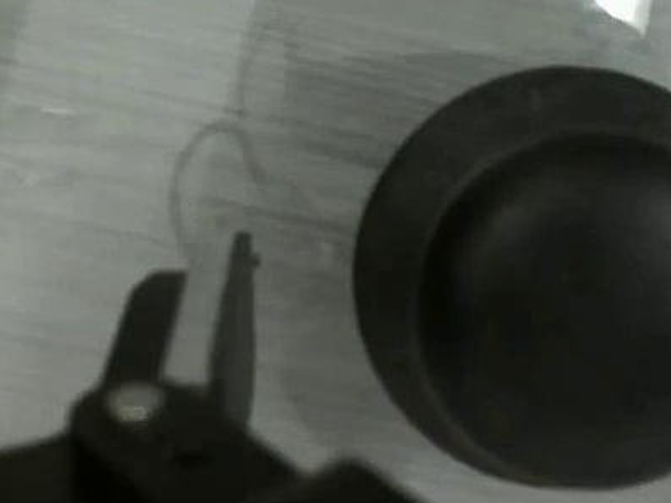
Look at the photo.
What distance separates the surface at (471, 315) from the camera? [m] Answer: 0.167 metres
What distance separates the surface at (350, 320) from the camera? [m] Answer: 0.217 metres
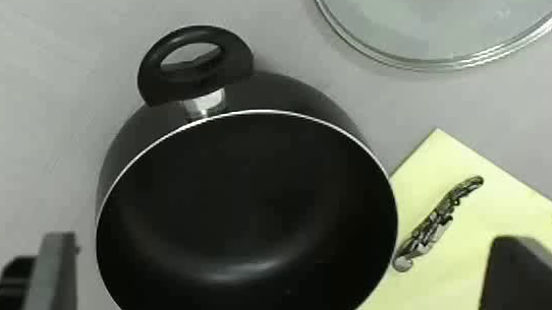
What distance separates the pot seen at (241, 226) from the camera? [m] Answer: 0.714 metres
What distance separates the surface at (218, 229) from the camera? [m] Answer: 0.711 metres
